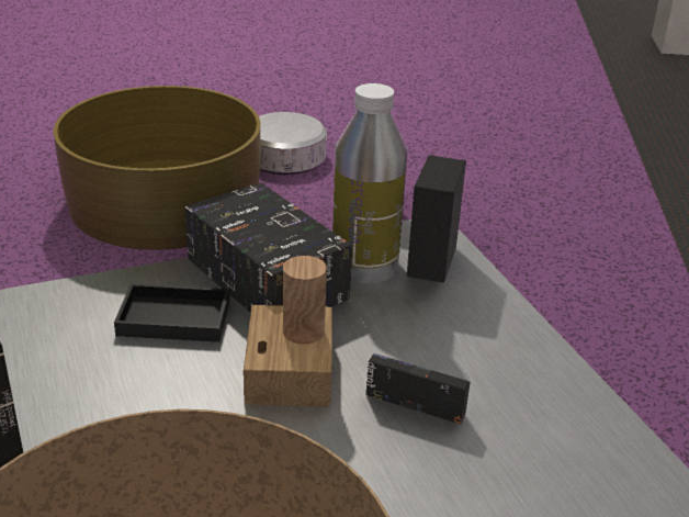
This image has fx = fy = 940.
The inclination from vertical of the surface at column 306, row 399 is 0 degrees.
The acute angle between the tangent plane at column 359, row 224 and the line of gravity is 0 degrees.
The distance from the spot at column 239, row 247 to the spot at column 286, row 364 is 125 millimetres.
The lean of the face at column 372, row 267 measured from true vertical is 1 degree.
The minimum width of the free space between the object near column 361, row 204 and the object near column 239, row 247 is 15 millimetres.
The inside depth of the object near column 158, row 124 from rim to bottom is 77 millimetres.
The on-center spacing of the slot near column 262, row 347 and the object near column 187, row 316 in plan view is 104 millimetres.
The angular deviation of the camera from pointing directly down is 58 degrees.
